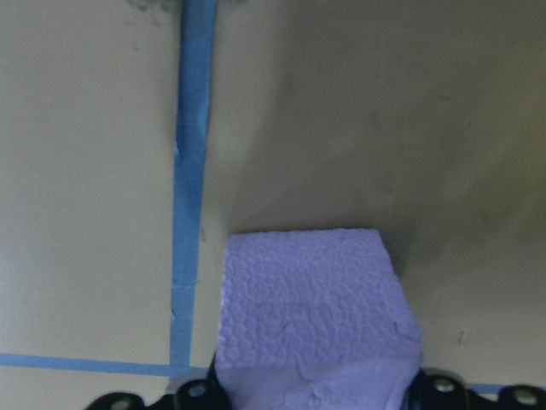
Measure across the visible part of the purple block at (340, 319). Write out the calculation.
True size ~ 5.6 cm
Opposite edges: (221, 319), (414, 319)
Size in pixels = 414 - 221 = 193 px
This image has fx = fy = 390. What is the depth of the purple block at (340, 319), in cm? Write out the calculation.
Distance from the camera = focal length * true size / size in pixels = 390 * 5.6 / 193 = 11.3 cm
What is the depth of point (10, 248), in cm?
15.4
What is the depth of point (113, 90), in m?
0.121
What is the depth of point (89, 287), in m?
0.168
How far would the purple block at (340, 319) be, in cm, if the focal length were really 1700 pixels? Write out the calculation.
Distance from the camera = focal length * true size / size in pixels = 1700 * 5.6 / 193 = 49.3 cm
